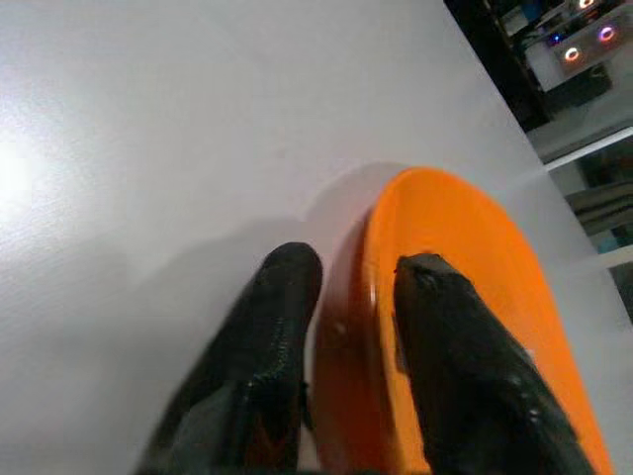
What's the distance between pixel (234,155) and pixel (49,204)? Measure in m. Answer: roughly 0.052 m
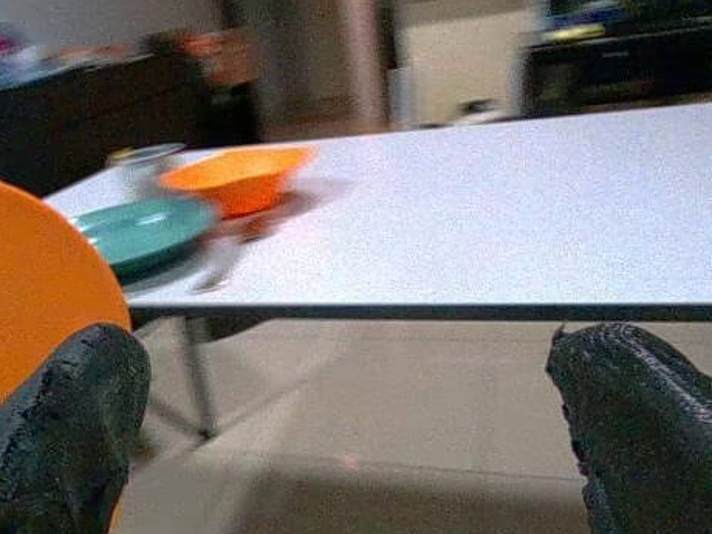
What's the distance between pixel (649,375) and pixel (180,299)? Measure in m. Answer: roughly 0.525 m
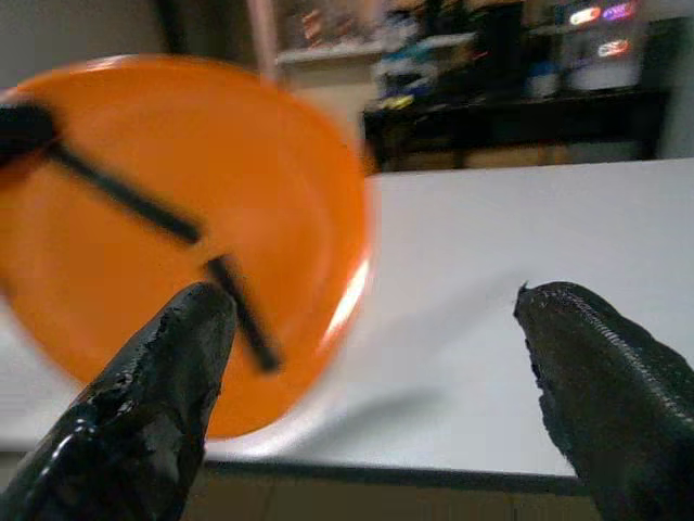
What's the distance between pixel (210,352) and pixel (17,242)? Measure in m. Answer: roughly 0.199 m
